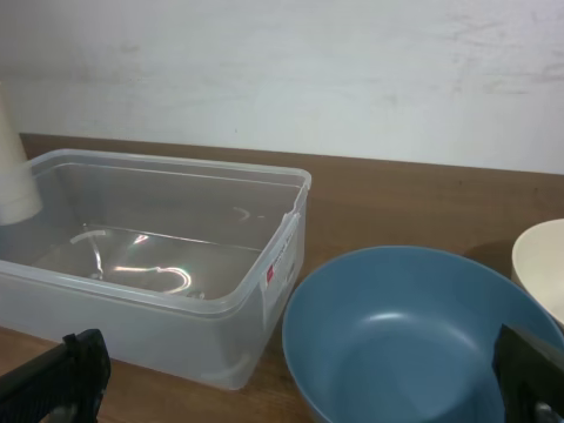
When the container at (155, 254) is dragged toward the photo's centre, which side of it leads, right or left?
right
If this photo were rotated 180 degrees, which side would the container at (155, 254) be on, left or right?
right
